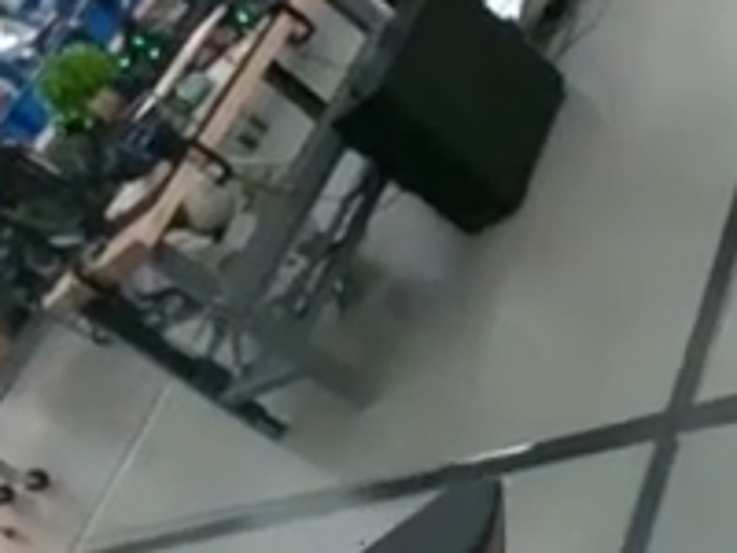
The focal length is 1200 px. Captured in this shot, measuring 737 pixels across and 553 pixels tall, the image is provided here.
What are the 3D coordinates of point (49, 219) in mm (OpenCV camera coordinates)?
(-930, -166, 3866)

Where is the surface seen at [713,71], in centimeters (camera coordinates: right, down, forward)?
(96.9, -57.9, 327.8)

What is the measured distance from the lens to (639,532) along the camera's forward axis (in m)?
2.285

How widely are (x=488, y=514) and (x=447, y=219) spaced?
3.891 m

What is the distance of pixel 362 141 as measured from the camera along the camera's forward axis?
12.402 ft

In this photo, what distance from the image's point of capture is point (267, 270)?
12.239 ft

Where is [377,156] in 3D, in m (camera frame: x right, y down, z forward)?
(0.045, -0.370, 3.811)

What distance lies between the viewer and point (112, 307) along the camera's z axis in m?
4.037

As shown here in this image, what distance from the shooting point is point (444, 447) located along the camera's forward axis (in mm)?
3185

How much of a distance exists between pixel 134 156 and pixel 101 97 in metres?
0.220

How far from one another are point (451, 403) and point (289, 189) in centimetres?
90.6

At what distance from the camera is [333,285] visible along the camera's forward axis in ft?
12.877

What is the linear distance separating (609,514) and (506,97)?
181.8cm

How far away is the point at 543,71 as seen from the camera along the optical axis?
13.116 feet

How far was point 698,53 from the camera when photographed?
343.6cm

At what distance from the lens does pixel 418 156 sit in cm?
375.1

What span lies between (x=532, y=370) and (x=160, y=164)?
1.327 meters
